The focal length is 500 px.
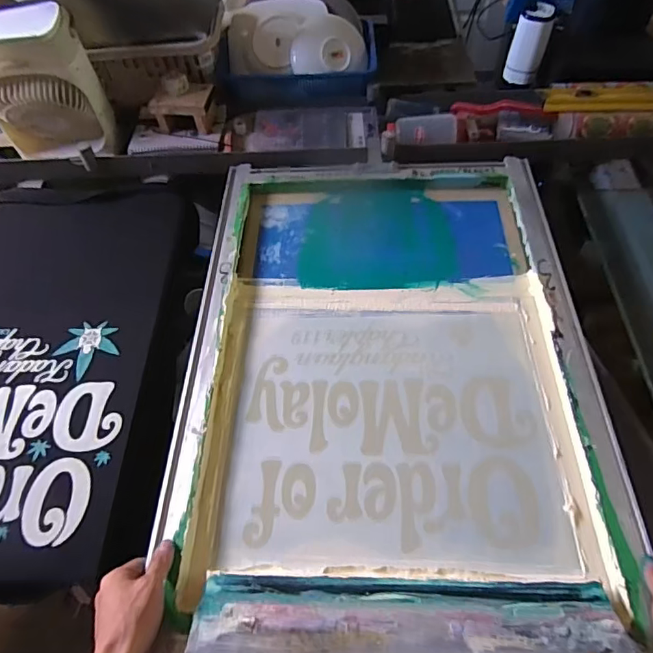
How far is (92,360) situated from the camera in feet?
2.438

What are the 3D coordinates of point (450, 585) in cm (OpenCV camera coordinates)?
(12.8, 26.7, 51.6)

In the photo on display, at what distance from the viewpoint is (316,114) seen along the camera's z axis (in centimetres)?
97.7

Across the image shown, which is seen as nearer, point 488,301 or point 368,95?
point 488,301

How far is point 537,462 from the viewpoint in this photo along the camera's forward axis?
0.598 meters

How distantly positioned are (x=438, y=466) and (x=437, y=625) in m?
0.175

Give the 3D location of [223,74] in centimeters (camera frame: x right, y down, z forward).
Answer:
(-22.1, -54.1, 105.3)

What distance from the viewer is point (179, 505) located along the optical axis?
0.576 m

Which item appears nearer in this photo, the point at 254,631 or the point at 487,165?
the point at 254,631

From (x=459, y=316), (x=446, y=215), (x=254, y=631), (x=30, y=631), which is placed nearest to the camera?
(x=254, y=631)

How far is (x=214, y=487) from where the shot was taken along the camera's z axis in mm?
610

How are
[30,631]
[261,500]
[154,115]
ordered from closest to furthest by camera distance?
[261,500] → [154,115] → [30,631]

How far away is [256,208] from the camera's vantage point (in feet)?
2.929

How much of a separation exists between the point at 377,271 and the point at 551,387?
1.013ft

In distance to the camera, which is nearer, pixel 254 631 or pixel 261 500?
pixel 254 631

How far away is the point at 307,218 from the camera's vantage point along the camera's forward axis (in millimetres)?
869

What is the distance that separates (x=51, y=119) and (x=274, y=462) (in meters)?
0.824

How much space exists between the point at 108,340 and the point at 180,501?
304 millimetres

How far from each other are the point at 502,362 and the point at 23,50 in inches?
36.90

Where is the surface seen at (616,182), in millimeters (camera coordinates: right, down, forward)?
(529, -263, 899)

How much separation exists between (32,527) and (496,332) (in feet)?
2.152

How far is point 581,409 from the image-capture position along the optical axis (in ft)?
1.989

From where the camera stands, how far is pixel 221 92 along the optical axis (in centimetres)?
102.6
